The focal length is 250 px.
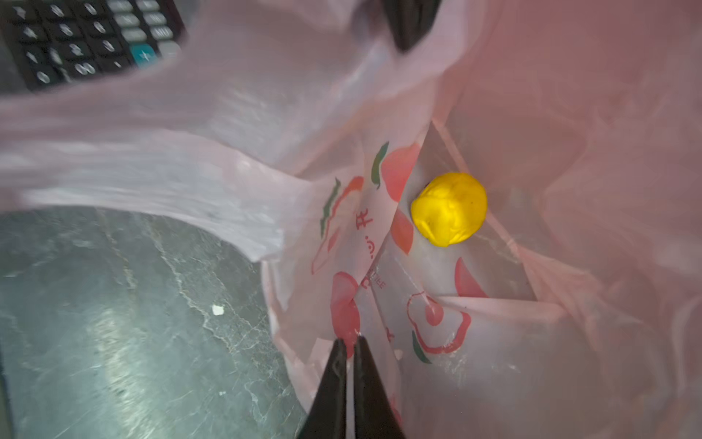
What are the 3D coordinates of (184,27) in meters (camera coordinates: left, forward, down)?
(0.157, 0.238, -0.167)

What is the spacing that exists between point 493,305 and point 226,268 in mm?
263

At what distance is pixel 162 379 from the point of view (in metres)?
0.166

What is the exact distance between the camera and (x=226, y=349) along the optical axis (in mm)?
182

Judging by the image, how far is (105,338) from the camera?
0.163 m

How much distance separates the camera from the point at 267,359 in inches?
7.42

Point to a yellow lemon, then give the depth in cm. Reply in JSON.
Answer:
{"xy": [449, 209], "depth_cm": 24.0}

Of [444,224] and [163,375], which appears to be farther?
[444,224]

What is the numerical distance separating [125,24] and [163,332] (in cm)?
24.5

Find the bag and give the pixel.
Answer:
(513, 342)

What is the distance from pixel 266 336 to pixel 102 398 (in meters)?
0.100

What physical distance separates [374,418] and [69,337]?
0.210m

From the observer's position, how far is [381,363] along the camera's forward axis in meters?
0.211

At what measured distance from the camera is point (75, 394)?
15.1cm

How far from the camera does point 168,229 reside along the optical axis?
195 mm

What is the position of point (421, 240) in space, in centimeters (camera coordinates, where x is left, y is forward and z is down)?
(-7.8, 26.1, 2.7)

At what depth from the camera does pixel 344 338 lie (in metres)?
0.188

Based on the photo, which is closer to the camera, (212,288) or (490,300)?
(212,288)
